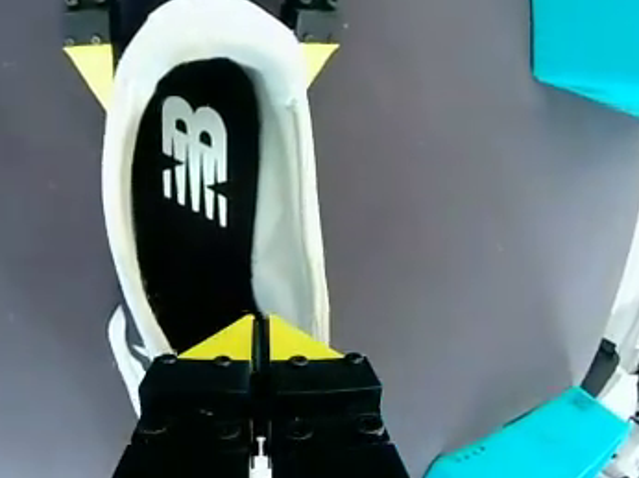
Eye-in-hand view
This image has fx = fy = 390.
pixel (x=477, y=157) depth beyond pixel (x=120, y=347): 6.7 centimetres
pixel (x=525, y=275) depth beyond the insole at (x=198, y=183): 17.1 centimetres
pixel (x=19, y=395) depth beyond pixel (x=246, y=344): 10.3 centimetres
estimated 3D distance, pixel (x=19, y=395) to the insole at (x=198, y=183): 21.9 centimetres
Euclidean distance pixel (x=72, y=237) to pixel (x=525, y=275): 36.8 centimetres
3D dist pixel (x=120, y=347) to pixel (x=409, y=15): 26.9 centimetres
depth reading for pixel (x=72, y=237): 18.6 centimetres
